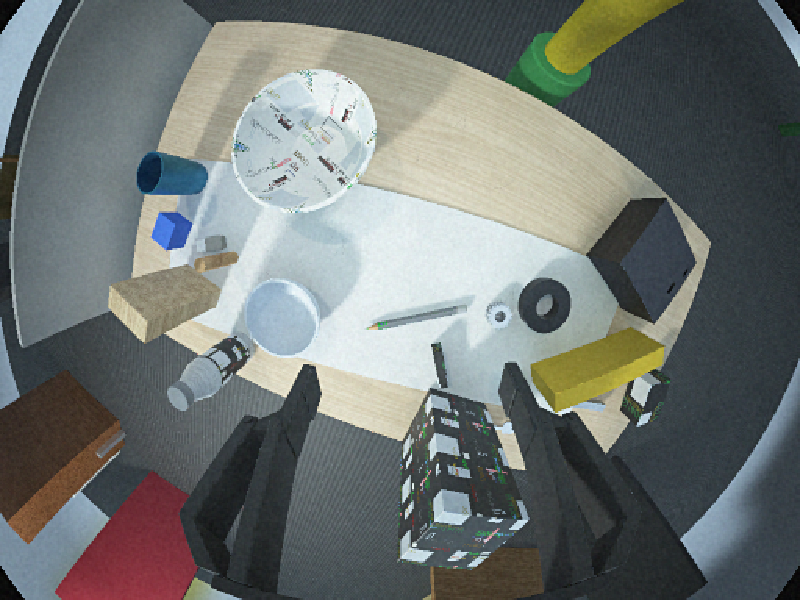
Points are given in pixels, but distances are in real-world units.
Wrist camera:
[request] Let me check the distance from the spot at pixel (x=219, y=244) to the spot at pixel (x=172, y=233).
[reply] 7.2 centimeters
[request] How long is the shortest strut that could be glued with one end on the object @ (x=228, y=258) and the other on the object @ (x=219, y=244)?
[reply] 0.8 centimeters
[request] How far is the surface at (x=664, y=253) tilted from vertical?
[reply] 90 deg
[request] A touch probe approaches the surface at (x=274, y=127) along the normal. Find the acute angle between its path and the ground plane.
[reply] 35 deg
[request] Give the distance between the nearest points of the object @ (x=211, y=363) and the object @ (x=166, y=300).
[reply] 4.4 centimeters
